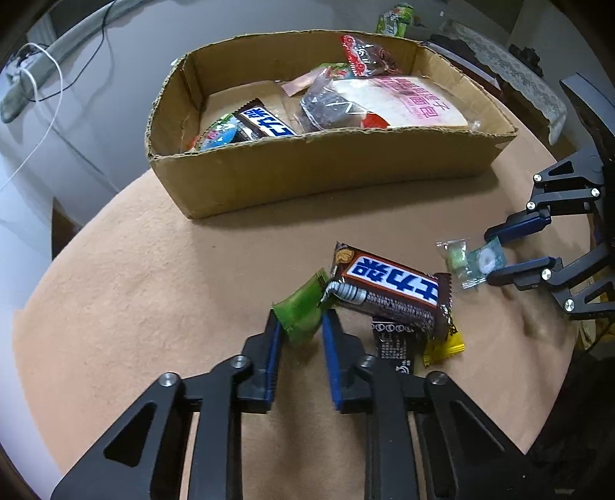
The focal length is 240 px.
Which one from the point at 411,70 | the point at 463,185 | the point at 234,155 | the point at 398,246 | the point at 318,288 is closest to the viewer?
the point at 234,155

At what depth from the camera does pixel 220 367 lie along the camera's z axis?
7.0 centimetres

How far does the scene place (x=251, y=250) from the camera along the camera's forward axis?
138mm

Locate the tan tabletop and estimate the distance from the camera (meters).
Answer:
(173, 308), 0.123 meters

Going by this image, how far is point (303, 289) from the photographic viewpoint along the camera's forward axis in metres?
0.11

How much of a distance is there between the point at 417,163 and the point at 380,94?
2.68 inches

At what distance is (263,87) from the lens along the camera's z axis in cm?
19.0

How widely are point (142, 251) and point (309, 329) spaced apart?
0.12 meters

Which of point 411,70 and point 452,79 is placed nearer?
point 452,79

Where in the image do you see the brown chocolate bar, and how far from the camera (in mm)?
[387,295], 108 mm

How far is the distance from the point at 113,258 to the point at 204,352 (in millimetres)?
100

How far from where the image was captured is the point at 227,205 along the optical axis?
0.14 meters

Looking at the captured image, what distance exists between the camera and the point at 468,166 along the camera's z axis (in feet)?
0.47

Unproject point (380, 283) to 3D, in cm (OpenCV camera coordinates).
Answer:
(3.8, 1.4, 11.0)

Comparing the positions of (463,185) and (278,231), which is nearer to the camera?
(278,231)

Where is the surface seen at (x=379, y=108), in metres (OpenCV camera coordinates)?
(0.053, -0.103, 0.136)

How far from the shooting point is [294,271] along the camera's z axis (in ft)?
0.44

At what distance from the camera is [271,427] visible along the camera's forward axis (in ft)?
0.33

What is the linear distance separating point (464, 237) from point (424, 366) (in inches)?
3.82
